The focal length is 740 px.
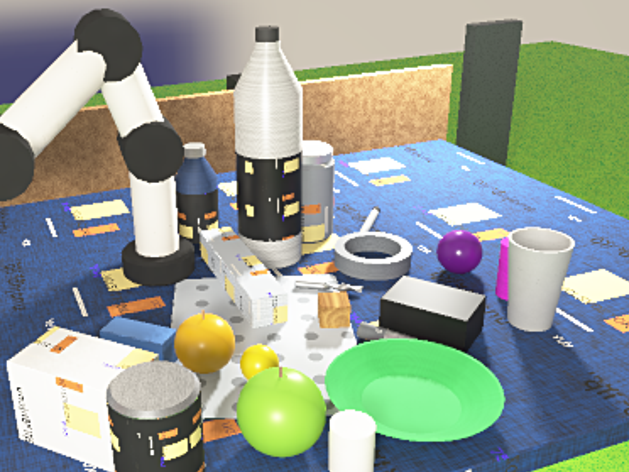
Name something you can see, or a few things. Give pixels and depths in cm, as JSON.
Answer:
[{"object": "ball", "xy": [257, 361], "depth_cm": 73.7}, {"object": "plate", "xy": [415, 389], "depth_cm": 75.4}, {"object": "bottle", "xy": [269, 154], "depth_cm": 93.7}, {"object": "can", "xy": [158, 442], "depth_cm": 54.7}]

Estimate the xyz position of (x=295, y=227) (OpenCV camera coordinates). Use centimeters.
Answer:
(-2.8, -1.2, 99.7)

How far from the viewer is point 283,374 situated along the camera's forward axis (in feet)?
2.140

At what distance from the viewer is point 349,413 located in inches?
25.53

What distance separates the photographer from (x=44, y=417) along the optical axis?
0.640 metres

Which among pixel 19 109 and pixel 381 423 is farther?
pixel 19 109

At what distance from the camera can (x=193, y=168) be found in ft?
3.285

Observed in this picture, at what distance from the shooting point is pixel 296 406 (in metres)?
0.630

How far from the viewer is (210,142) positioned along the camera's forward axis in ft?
4.343

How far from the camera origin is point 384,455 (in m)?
0.672

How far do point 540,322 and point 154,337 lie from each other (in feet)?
1.397

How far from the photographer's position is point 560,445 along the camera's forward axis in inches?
27.79

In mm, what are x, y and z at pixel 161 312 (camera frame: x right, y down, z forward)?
(-186, 93, 889)

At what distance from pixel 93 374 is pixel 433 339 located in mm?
379

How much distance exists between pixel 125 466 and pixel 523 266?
0.483 m

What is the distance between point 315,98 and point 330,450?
0.865 m
